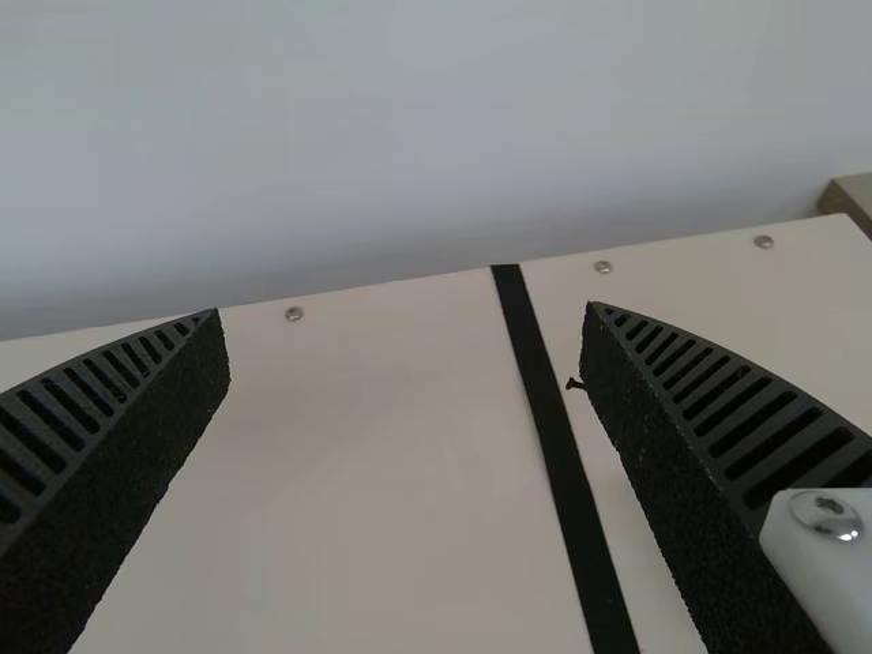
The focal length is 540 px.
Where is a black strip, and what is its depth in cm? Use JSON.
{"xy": [609, 630], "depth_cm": 28.5}
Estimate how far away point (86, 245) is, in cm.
43.4
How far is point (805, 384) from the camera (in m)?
0.364
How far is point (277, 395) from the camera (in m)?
0.385
